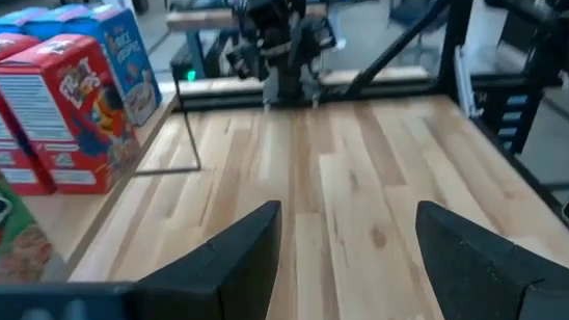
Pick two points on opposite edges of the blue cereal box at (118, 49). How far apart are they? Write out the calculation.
Real span ≈ 13.1 cm
Edge pixels: (89, 10), (159, 104)
Apparent span = √((159 − 89)² + (104 − 10)²) = 117 px
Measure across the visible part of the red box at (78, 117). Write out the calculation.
Real span ≈ 12.6 cm
Edge pixels: (36, 46), (116, 179)
Apparent span = √((116 − 36)² + (179 − 46)²) = 155 px
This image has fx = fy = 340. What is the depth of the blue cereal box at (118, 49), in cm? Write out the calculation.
Distance = focal length × real span ÷ apparent span = 340 × 13.1 ÷ 117 = 38.1 cm
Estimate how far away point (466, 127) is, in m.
0.67
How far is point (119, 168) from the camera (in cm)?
32.5
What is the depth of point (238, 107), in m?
0.76
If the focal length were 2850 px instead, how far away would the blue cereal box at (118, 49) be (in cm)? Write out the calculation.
Distance = focal length × real span ÷ apparent span = 2850 × 13.1 ÷ 117 = 319.1 cm
